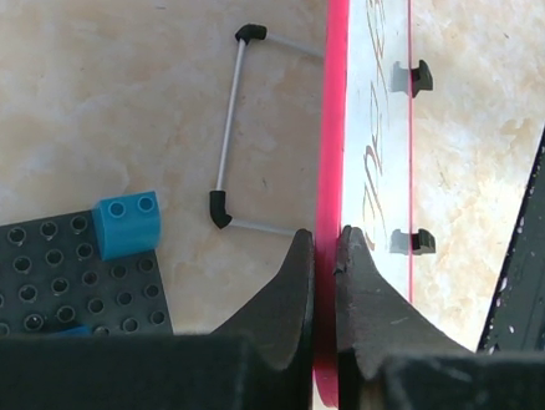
**Question:** Tell me if the blue brick @ <125, 214> would slide into a 8.4 cm opening without touching the sides.
**Answer:** Yes

**Question:** How far away from the viewer does the dark studded baseplate @ <15, 278> sit? No need to be exact.
**Answer:** ~29 cm

**Question:** What depth does the camera see the blue brick @ <125, 214> at? No need to be exact.
**Answer:** ~30 cm

